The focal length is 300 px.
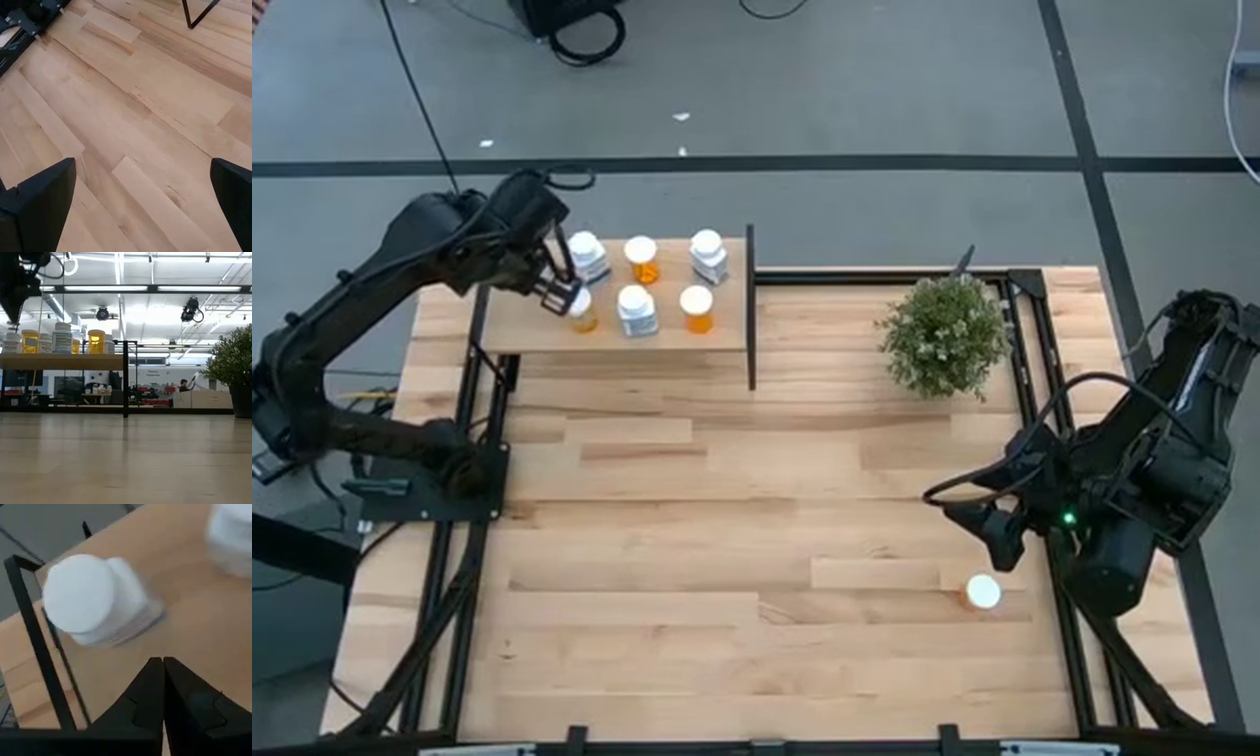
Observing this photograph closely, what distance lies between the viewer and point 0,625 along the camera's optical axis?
1.470ft

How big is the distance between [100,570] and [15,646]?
329mm

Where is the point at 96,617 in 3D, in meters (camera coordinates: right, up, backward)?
(-0.014, 0.006, -0.143)

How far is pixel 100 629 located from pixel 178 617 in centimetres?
8.0

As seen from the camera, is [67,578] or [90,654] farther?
[90,654]

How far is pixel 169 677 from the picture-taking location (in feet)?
0.287

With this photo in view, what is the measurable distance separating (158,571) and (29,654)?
273 mm

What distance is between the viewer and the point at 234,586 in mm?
197

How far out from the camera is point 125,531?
227 mm

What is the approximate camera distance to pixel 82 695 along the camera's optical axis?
0.233 meters

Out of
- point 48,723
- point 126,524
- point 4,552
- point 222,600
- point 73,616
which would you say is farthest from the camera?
point 4,552

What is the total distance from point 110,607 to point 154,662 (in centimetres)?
4.8

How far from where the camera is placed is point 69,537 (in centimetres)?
141.0

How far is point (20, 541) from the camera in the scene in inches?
59.57

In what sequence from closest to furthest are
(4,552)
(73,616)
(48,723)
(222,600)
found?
(73,616)
(222,600)
(48,723)
(4,552)

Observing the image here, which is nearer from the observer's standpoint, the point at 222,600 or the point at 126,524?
the point at 222,600

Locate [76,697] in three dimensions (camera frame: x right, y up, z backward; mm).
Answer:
(-38, -53, -235)

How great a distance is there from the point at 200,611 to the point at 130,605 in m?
0.069

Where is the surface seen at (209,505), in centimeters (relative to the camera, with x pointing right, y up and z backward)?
(5.9, 8.8, -20.5)

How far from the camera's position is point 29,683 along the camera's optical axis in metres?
0.422

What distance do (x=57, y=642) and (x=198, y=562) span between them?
4.95 inches

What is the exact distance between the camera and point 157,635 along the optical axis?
21.4 centimetres
